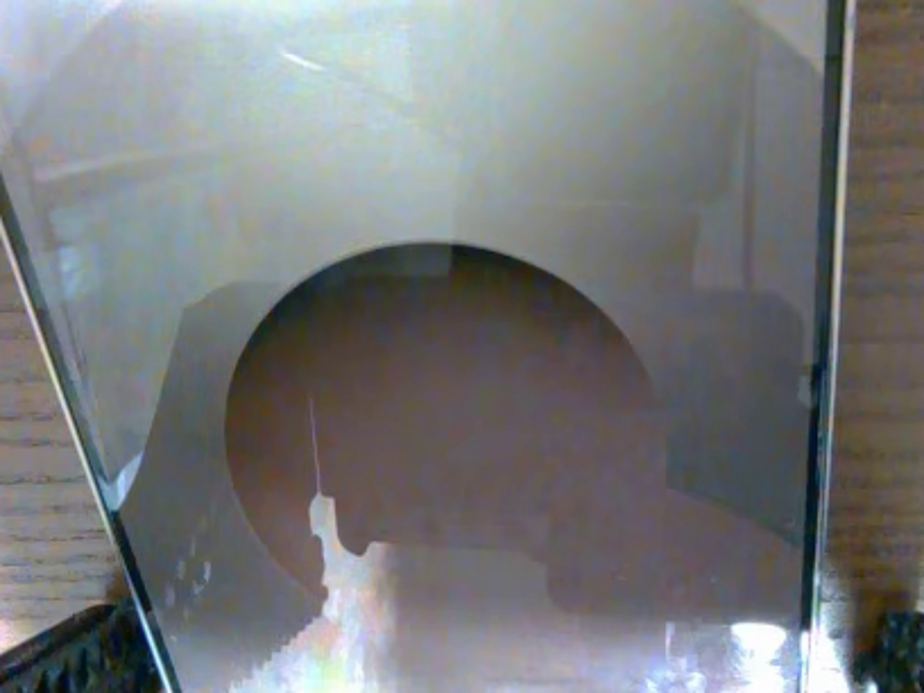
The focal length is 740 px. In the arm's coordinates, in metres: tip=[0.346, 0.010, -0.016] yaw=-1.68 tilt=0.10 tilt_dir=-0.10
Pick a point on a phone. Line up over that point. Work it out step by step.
Phone: at (474, 322)
Spot straight below the gripper: (519, 650)
Gap right in the picture: about -0.005 m
Gap up in the picture: about 0.046 m
Picture right, in the arm's axes = (cos(yaw), sin(yaw)) = (cos(-1.68), sin(-1.68)) = (-0.109, -0.994)
Picture up, in the arm's axes = (-sin(yaw), cos(yaw)) = (0.994, -0.109)
Move = gap right * picture right + gap up * picture up = -0.005 * (-0.109, -0.994) + 0.046 * (0.994, -0.109) = (0.046, 0.000) m
Target = tip + move = (0.346, 0.010) + (0.046, 0.000) = (0.392, 0.010) m
Distance to move = sqrt(0.046^2 + 0.000^2) = 0.046 m
Lined up to begin with (within 0.02 m)? 0.046 >= 0.02, so no
